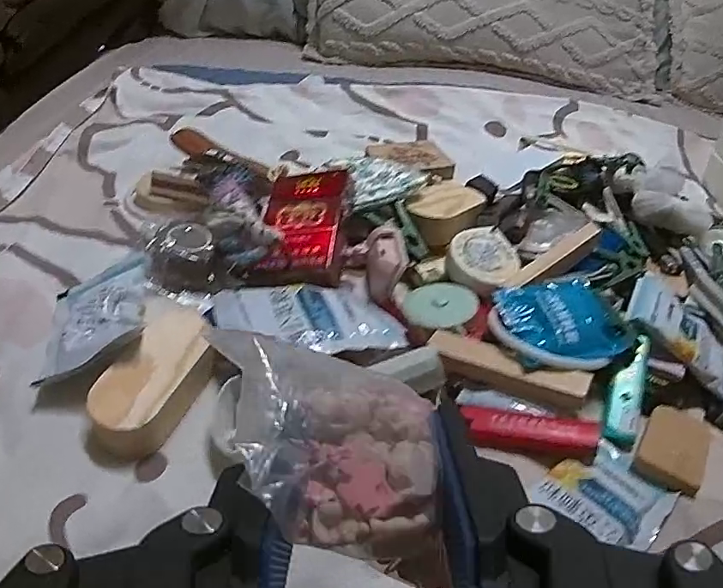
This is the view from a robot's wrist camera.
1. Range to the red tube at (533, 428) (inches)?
9.8 inches.
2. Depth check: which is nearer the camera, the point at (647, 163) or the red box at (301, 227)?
The red box at (301, 227).
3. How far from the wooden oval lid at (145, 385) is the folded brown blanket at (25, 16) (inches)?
21.4 inches.
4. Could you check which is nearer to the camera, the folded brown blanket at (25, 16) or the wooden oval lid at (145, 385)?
The wooden oval lid.
